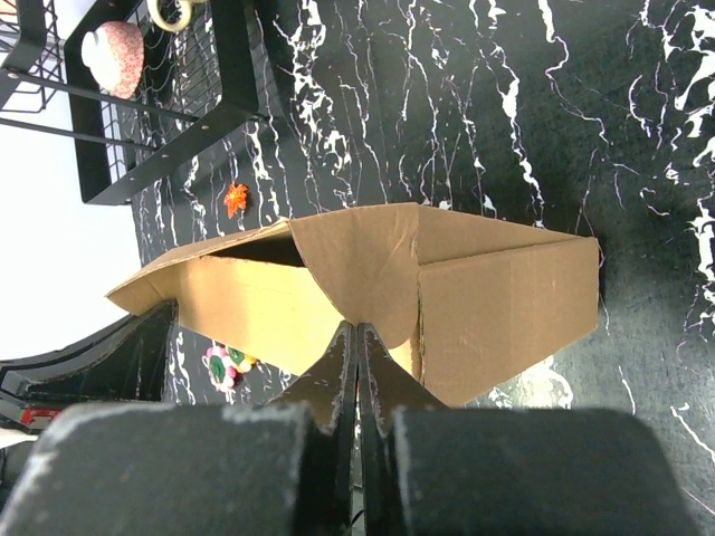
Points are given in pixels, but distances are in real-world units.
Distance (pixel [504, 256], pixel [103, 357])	264 mm
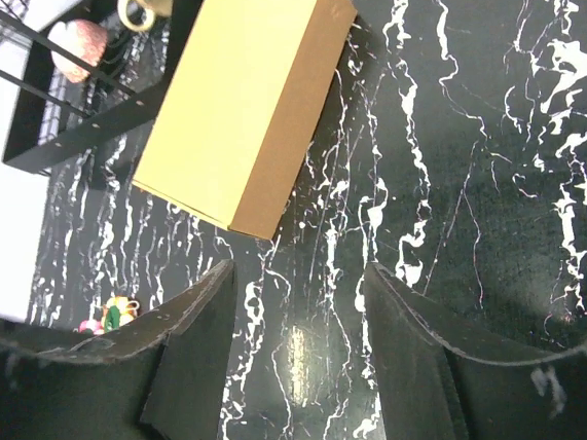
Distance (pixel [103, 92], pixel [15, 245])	325 mm
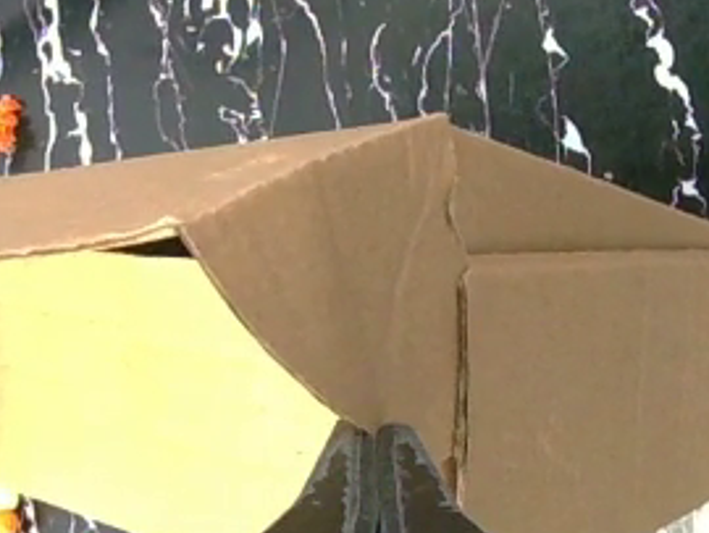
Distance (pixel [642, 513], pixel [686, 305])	47 mm
